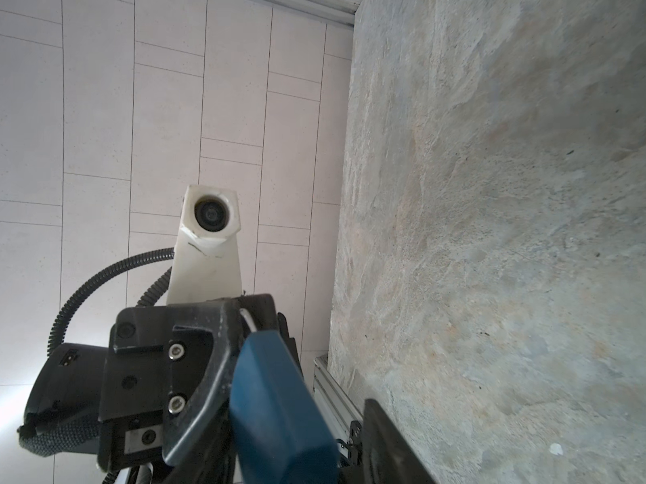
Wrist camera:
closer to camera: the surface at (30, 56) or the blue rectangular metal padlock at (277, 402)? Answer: the blue rectangular metal padlock at (277, 402)
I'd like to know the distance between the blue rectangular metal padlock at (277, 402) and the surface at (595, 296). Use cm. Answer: 23 cm
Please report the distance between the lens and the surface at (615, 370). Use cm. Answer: 18 cm
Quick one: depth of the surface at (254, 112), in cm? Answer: 60 cm
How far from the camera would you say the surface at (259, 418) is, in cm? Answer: 6 cm
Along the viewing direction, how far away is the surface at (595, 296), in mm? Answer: 193 mm
